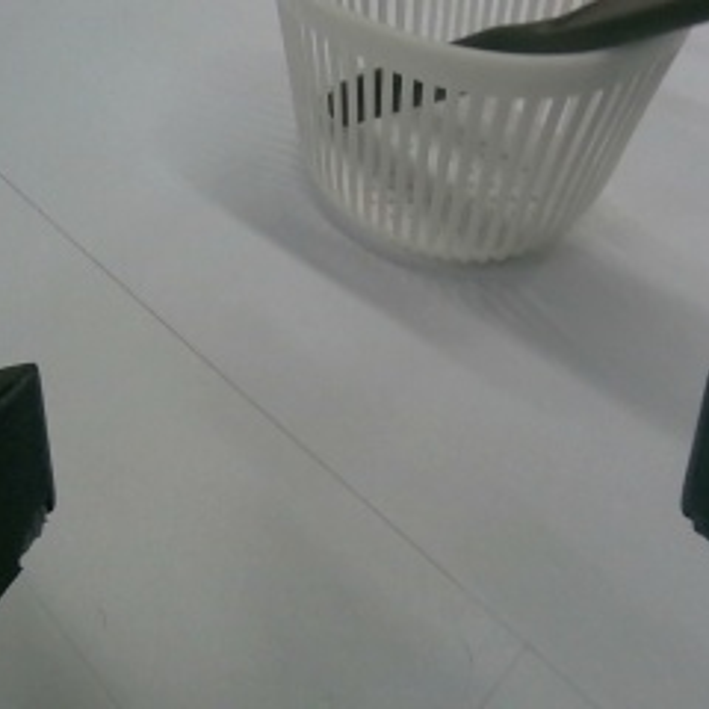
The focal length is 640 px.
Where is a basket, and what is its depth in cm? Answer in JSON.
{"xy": [462, 140], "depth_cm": 20.2}
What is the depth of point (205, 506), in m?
0.209
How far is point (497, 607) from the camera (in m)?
0.187
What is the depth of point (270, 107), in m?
0.308
